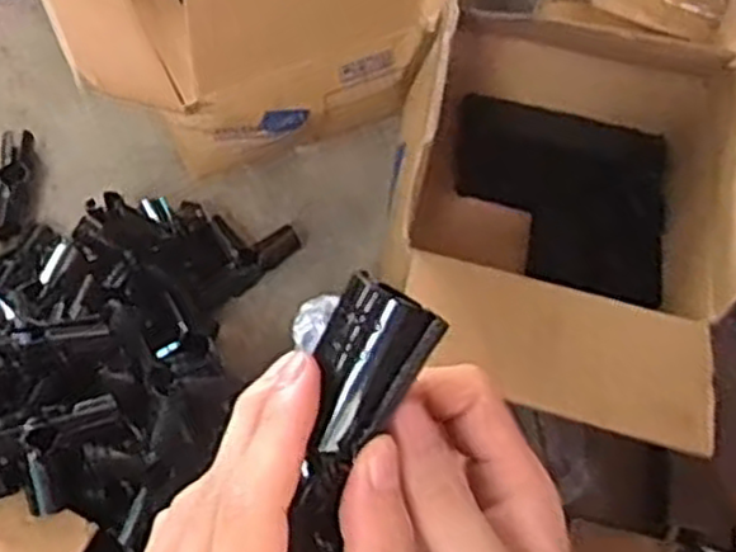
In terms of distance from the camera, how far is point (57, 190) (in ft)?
3.33

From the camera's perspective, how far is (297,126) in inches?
39.86

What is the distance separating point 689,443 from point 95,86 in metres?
0.60

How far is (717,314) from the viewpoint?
2.897ft

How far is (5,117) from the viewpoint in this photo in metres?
1.05

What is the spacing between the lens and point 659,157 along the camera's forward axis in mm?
1091

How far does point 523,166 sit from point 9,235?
0.59 m

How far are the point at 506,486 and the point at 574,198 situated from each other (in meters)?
0.82

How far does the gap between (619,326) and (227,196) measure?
44.7 centimetres

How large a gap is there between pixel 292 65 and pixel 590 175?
0.36 metres

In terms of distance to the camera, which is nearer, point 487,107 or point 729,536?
point 729,536

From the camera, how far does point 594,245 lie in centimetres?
110.1

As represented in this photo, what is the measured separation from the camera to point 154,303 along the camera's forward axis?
0.90 metres

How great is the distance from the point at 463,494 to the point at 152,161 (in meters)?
0.85

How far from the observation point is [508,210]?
105.7 cm

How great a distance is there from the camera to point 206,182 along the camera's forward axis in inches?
41.53

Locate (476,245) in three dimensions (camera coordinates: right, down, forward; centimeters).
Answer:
(11.2, -3.3, 104.0)

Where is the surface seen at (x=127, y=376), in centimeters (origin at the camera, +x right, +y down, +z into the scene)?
(-20.1, 8.4, 74.4)

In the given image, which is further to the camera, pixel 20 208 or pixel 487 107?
pixel 487 107

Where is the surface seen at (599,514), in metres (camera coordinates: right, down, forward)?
(0.202, 0.216, 0.881)
